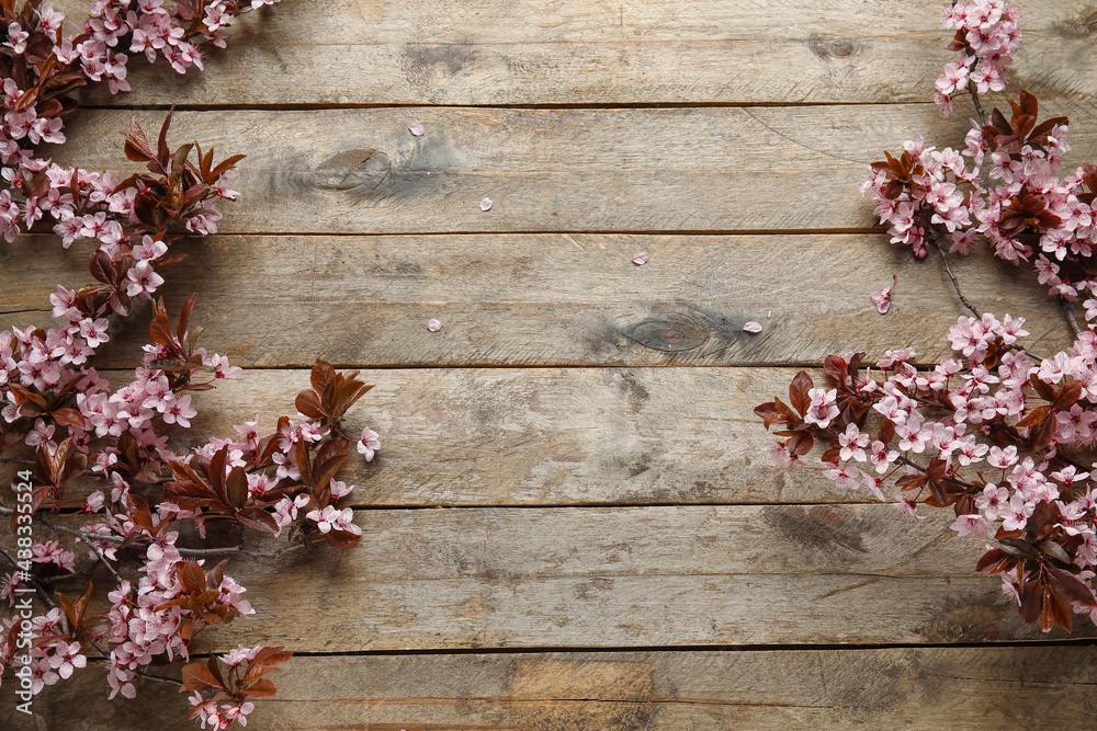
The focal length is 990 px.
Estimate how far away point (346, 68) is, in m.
0.642
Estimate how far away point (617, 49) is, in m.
0.644
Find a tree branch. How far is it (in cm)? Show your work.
Position in the image: (954, 280)
Edges: (934, 239), (976, 317)
Apparent span = √((976 − 934)² + (317 − 239)²) = 89 px
Physical span ≈ 5.6 cm
Depth = focal length × physical span / apparent span = 990 × 5.6 / 89 = 62.3 cm
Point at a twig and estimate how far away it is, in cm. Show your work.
Position in the image: (180, 549)
Edges: (0, 512), (303, 547)
Apparent span = √((303 − 0)² + (547 − 512)²) = 305 px
Physical span ≈ 18.0 cm
Depth = focal length × physical span / apparent span = 990 × 18.0 / 305 = 58.4 cm
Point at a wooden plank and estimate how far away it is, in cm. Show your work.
Position in the image: (626, 581)
Edges: (242, 581), (1079, 619)
Apparent span = √((1079 − 242)² + (619 − 581)²) = 838 px
Physical span ≈ 50.0 cm
Depth = focal length × physical span / apparent span = 990 × 50.0 / 838 = 59.1 cm
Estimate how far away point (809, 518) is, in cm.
59.7
